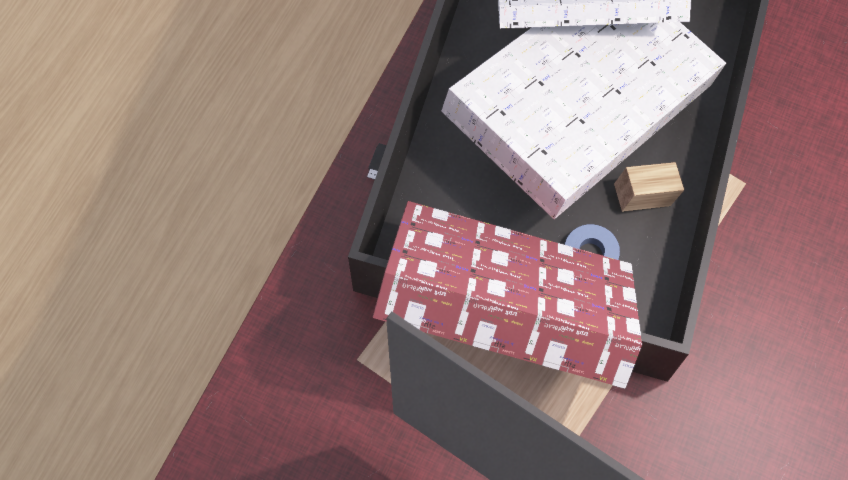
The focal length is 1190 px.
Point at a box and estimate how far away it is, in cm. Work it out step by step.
Location: (578, 101)
Opposite edges: (532, 27), (636, 148)
Span in the image = √((636 - 532)² + (148 - 27)²) = 160 px
True span ≈ 19.9 cm
Distance from the camera = focal length × true span / span in the image = 1190 × 19.9 / 160 = 148.0 cm
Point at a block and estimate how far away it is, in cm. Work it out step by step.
Location: (648, 186)
Opposite edges: (616, 190), (681, 182)
Span in the image = √((681 - 616)² + (190 - 182)²) = 65 px
True span ≈ 8.1 cm
Distance from the camera = focal length × true span / span in the image = 1190 × 8.1 / 65 = 148.3 cm
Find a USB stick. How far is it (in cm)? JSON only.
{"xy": [376, 161], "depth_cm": 153.2}
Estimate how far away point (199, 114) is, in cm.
242.7
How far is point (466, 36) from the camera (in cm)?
160.7
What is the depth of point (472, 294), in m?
1.262
